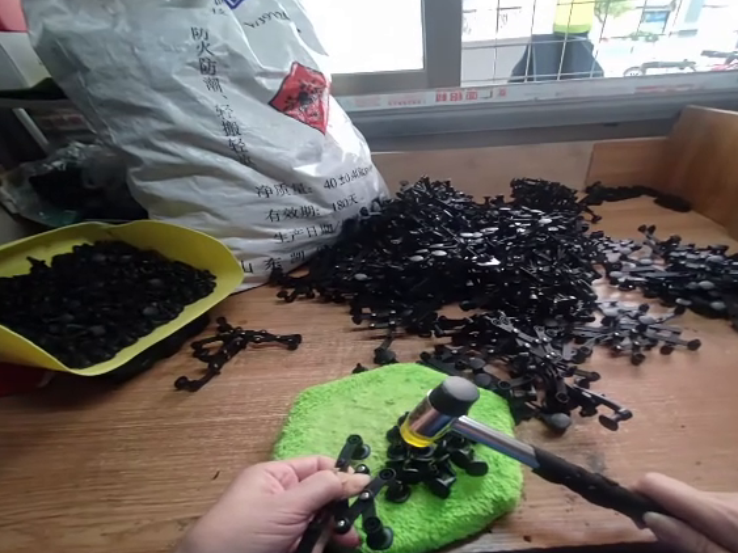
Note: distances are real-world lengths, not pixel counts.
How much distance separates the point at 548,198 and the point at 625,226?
0.14 metres

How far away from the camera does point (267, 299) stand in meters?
0.57

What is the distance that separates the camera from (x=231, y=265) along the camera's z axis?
532 millimetres

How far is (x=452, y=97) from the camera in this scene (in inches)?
30.74

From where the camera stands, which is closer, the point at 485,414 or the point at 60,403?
the point at 485,414

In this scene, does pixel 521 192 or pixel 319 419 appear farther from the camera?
pixel 521 192

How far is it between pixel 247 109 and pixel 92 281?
0.33 m

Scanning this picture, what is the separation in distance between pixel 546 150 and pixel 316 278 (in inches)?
24.25

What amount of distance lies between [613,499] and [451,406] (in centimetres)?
11.3

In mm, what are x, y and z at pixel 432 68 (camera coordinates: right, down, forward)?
(116, -484, 763)

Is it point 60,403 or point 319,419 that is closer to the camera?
point 319,419

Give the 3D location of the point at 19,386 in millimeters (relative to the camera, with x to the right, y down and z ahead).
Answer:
(-368, 157, 463)

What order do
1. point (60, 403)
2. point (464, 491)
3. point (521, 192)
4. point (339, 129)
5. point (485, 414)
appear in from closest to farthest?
1. point (464, 491)
2. point (485, 414)
3. point (60, 403)
4. point (339, 129)
5. point (521, 192)

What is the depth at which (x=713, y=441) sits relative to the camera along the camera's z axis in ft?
0.94

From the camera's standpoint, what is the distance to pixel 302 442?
310mm

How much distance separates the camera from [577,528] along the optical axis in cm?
24.3

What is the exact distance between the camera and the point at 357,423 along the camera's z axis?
0.32 m

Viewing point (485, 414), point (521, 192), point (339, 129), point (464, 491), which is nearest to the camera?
point (464, 491)

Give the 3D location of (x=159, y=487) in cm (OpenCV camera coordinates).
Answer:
(-16.4, 22.2, 32.4)

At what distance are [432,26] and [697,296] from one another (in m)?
0.69

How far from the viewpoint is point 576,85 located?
0.76 meters

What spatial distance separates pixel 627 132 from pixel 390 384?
2.760 ft

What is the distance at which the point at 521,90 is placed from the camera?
767 mm
